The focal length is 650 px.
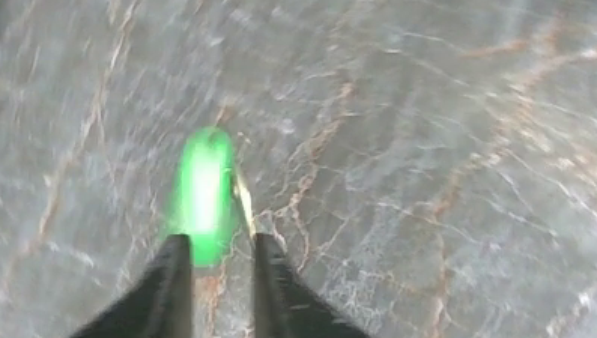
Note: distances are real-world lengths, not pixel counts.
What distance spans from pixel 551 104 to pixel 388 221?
0.07 metres

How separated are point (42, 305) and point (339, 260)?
0.383ft

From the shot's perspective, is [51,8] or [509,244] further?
[51,8]

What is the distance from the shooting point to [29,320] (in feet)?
0.81

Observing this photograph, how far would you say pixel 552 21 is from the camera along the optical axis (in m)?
0.23

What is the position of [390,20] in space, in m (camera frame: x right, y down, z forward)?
(0.031, -0.052, 0.232)

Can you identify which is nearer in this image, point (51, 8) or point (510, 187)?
point (510, 187)

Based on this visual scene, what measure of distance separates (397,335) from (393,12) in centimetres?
11.2

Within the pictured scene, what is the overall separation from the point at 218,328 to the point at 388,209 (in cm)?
7.5

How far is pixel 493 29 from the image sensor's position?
0.23m

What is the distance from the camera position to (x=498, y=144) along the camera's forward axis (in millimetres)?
226

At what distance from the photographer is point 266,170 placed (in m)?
0.24

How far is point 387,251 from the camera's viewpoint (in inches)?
9.03

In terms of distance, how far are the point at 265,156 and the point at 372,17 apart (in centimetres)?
6.2

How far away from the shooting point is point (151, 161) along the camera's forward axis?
241 mm

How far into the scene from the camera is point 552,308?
0.22 m

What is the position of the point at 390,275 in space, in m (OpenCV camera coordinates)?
(0.031, 0.037, 0.229)

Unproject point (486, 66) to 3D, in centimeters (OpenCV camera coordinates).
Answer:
(6.3, -3.4, 22.7)

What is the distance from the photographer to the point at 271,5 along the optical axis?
237 mm

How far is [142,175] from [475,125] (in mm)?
121
